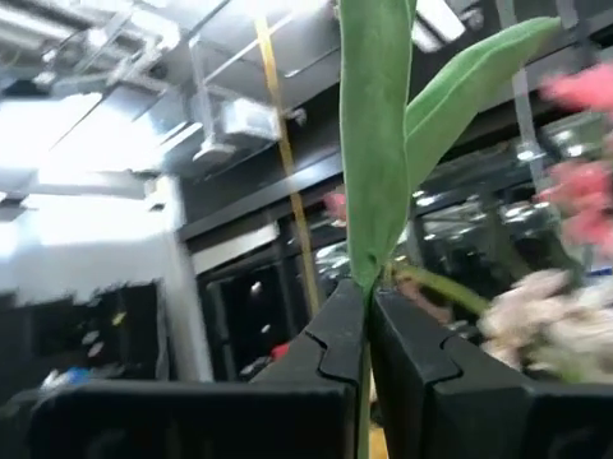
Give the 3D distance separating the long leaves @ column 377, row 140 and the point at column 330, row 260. 356.3 centimeters.
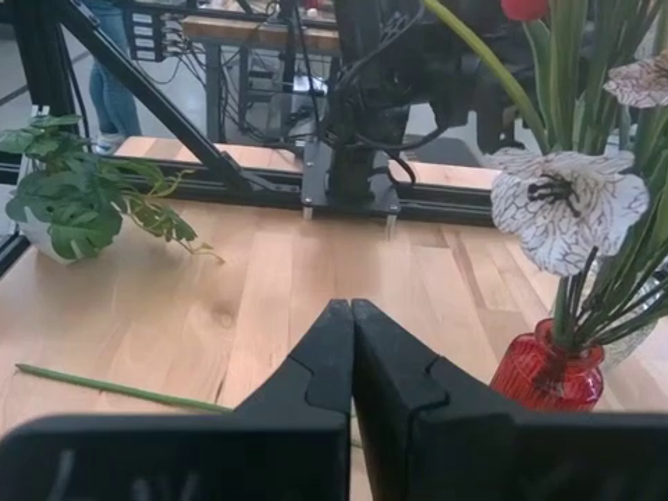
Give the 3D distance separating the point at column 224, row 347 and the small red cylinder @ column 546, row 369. 24.7 centimeters.
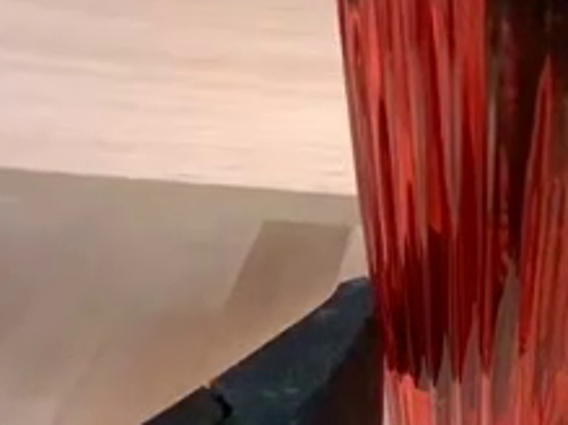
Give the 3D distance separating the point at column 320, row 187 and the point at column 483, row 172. 15.9 centimeters.
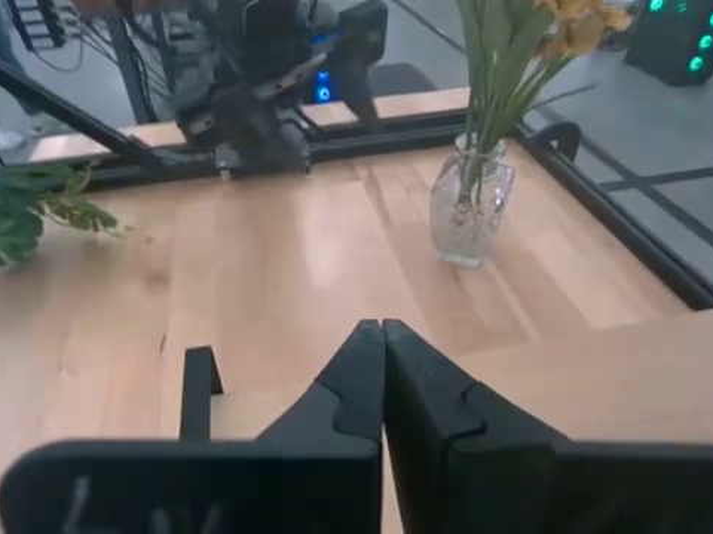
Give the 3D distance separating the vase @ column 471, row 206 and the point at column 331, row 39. 19.6 centimeters.
